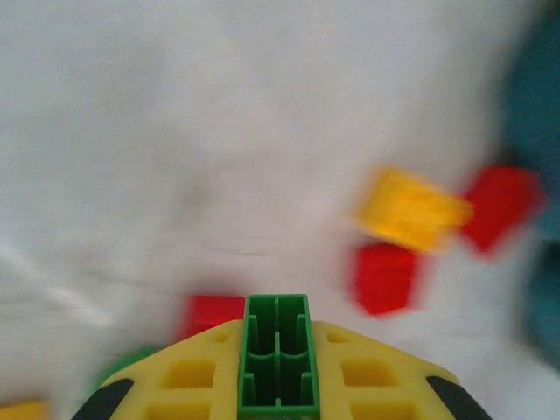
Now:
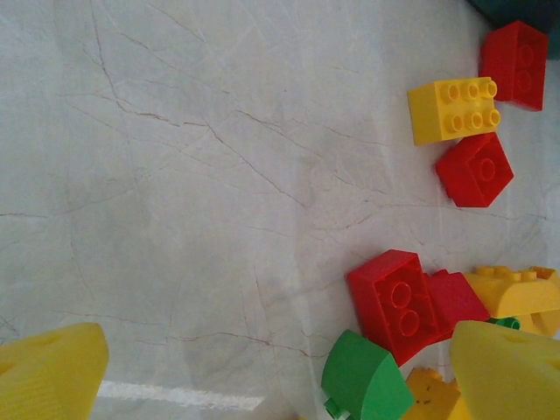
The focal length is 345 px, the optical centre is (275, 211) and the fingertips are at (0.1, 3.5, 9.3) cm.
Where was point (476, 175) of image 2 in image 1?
[383, 285]
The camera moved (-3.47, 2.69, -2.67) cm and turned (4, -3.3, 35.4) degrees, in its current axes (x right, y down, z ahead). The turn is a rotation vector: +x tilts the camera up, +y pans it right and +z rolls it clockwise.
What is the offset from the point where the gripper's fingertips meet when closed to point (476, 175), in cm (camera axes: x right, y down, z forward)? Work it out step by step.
Match in image 1: (383, 285)
Lens distortion: small
With the camera's turn undone = (383, 285) rotated by (-4, 3.3, -35.4) degrees = (437, 226)
Disparity in y = 226 - 175 = 51 px
Pixels from centre = 226 - 211 = 15 px
Depth = (focal length * move down - pixels from centre * move ahead) / disparity = (345 * 2.69 - 15 * (-2.67)) / 51 = (928.05 - (-40.05)) / 51 = 968.1 / 51 = 19.0 cm
Right of the camera = (x - centre x) * depth / focal length = (476 - 275) * 19.0 / 345 = 11.1 cm
Down from the camera = (y - centre y) * depth / focal length = (175 - 211) * 19.0 / 345 = -2.0 cm
From the fingertips = (right, down, depth) - fingertips = (11.1, -2.0, 19.0) - (0.1, 3.5, 9.3) = (11.0, -5.5, 9.7) cm
Between the fingers? no
